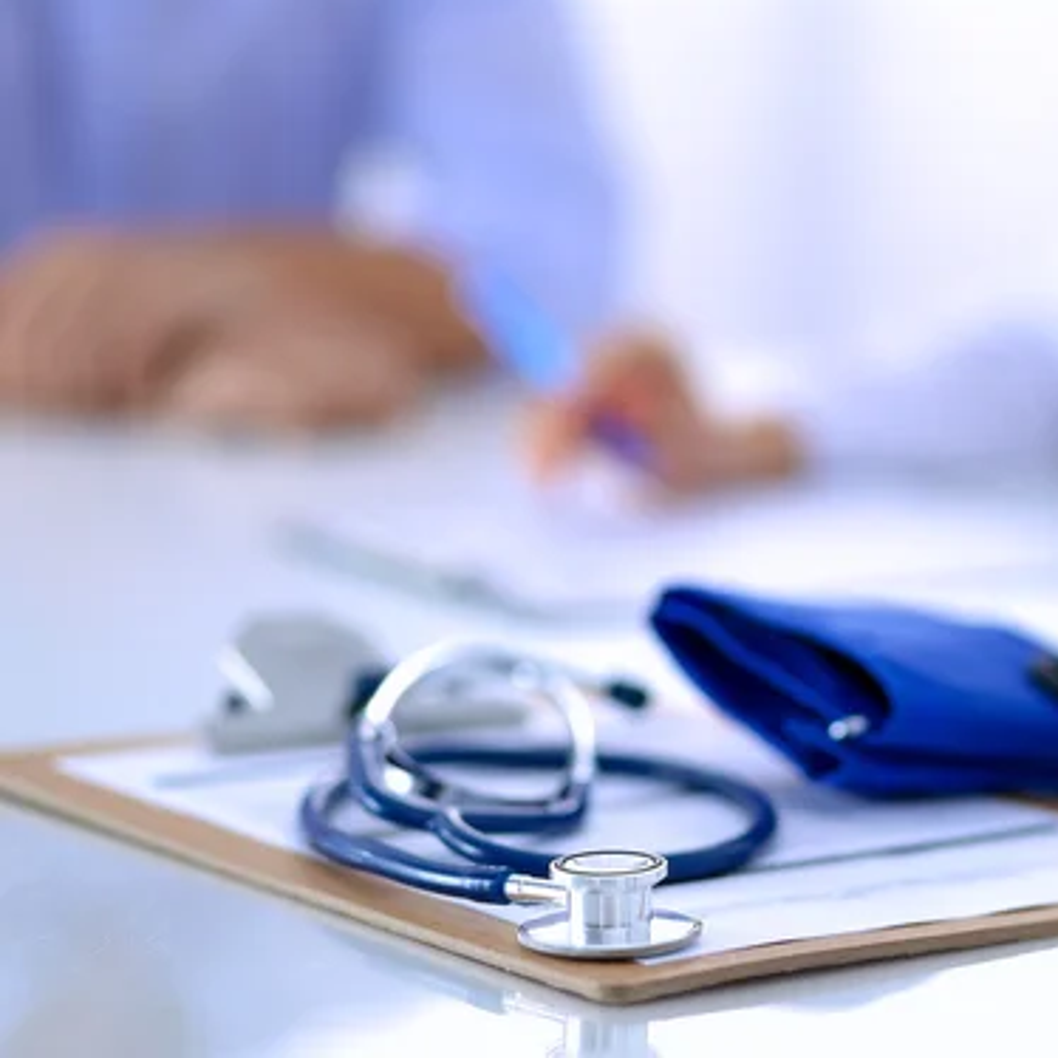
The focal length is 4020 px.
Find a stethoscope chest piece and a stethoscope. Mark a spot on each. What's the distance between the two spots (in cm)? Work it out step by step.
Stethoscope chest piece: at (609, 912), depth ≈ 95.4 cm
Stethoscope: at (493, 818), depth ≈ 104.6 cm
Gap in the image plane ≈ 3.9 cm
Depth gap = 104.6 - 95.4 = 9.2 cm
Total distance = √(gap in the image plane² + depth gap²) = √(3.9² + 9.2²) = 10.0 cm
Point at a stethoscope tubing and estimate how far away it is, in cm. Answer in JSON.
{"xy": [507, 818], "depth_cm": 104.7}
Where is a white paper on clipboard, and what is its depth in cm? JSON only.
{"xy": [765, 898], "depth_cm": 101.3}
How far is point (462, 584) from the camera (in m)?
1.548
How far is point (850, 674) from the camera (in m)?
1.134
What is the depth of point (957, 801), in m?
1.136
